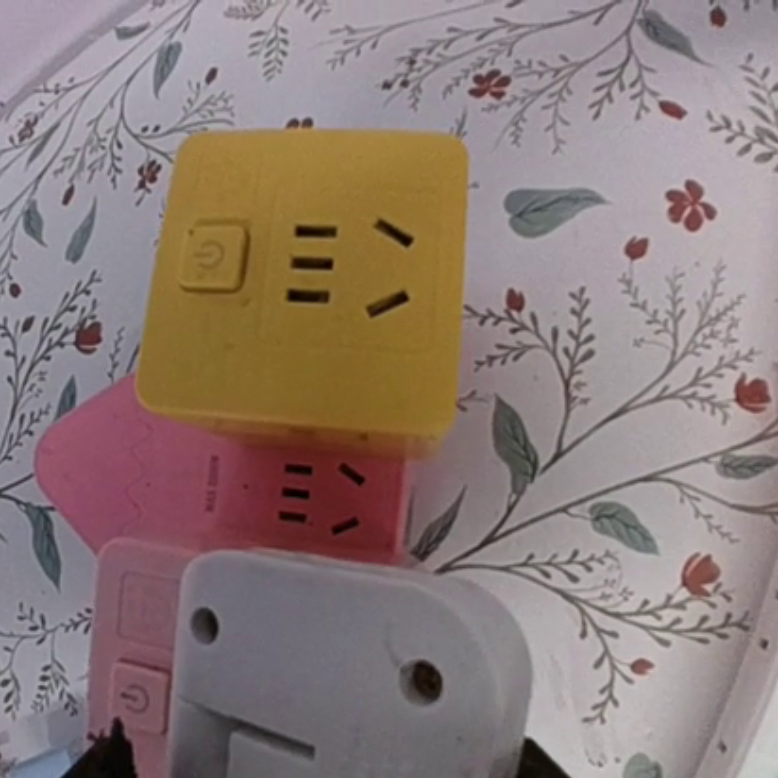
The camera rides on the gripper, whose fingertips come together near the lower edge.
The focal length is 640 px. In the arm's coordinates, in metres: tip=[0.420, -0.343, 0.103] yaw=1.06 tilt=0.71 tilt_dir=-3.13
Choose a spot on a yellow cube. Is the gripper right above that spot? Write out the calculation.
Yellow cube: pixel (306, 297)
Spot straight below the gripper: (314, 770)
Offset right in the image ≈ -0.003 m
Offset up in the image ≈ 0.080 m
Image right, in the arm's axes = (cos(yaw), sin(yaw)) = (cos(1.06), sin(1.06)) = (0.489, 0.872)
Image up, in the arm's axes = (-sin(yaw), cos(yaw)) = (-0.872, 0.489)
Move = offset right * image right + offset up * image up = -0.003 * (0.489, 0.872) + 0.080 * (-0.872, 0.489) = (-0.071, 0.037) m
New position = tip + move = (0.420, -0.343) + (-0.071, 0.037) = (0.349, -0.306) m
Distance to move = sqrt((-0.071)^2 + 0.037^2) = 0.080 m
Lined up (within 0.02 m)? 0.080 >= 0.02, so no
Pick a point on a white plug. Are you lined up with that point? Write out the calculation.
White plug: pixel (348, 712)
Spot straight below the gripper: (314, 770)
Offset right in the image ≈ 0.011 m
Offset up in the image ≈ 0.014 m
Image right, in the arm's axes = (cos(yaw), sin(yaw)) = (cos(1.06), sin(1.06)) = (0.489, 0.872)
Image up, in the arm's axes = (-sin(yaw), cos(yaw)) = (-0.872, 0.489)
Move = offset right * image right + offset up * image up = 0.011 * (0.489, 0.872) + 0.014 * (-0.872, 0.489) = (-0.007, 0.016) m
New position = tip + move = (0.420, -0.343) + (-0.007, 0.016) = (0.413, -0.327) m
Distance to move = sqrt((-0.007)^2 + 0.016^2) = 0.017 m
Lined up (within 0.02 m)? 0.017 < 0.02, so yes
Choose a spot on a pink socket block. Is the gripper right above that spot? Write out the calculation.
Pink socket block: pixel (323, 505)
Spot straight below the gripper: (314, 770)
Offset right in the image ≈ -0.009 m
Offset up in the image ≈ 0.045 m
Image right, in the arm's axes = (cos(yaw), sin(yaw)) = (cos(1.06), sin(1.06)) = (0.489, 0.872)
Image up, in the arm's axes = (-sin(yaw), cos(yaw)) = (-0.872, 0.489)
Move = offset right * image right + offset up * image up = -0.009 * (0.489, 0.872) + 0.045 * (-0.872, 0.489) = (-0.044, 0.014) m
New position = tip + move = (0.420, -0.343) + (-0.044, 0.014) = (0.376, -0.329) m
Distance to move = sqrt((-0.044)^2 + 0.014^2) = 0.046 m
Lined up (within 0.02 m)? 0.046 >= 0.02, so no
